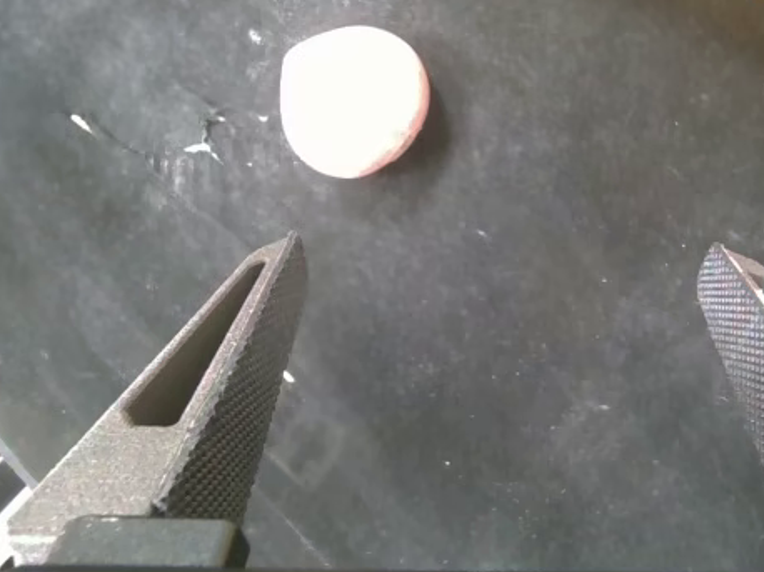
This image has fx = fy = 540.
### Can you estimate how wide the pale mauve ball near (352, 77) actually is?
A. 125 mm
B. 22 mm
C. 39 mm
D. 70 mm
D.

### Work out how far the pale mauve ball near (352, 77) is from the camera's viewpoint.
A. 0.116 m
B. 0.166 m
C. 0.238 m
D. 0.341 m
C.

